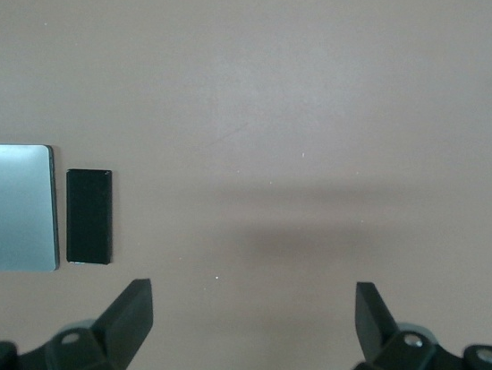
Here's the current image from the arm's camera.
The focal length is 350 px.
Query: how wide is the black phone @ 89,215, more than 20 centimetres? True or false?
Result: false
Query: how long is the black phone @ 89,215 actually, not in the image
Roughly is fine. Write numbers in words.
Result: sixteen centimetres
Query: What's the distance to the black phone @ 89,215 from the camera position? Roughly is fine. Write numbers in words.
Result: fifty-seven centimetres
